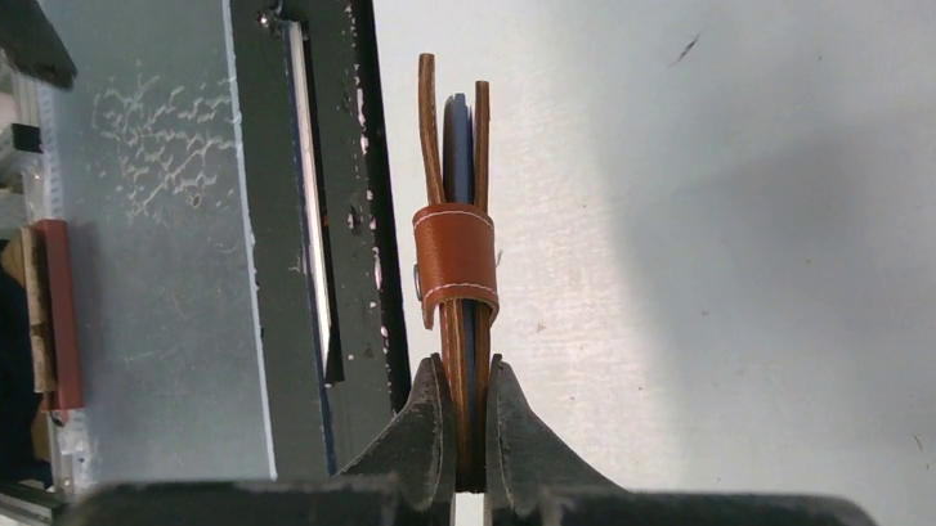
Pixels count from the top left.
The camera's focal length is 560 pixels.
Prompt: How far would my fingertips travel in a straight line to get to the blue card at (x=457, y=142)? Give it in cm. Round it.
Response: 6 cm.

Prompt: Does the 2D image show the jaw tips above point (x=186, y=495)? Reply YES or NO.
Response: YES.

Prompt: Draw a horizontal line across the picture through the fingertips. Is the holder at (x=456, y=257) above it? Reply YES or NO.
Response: YES.

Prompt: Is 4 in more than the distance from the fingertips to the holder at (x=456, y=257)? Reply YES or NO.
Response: YES.

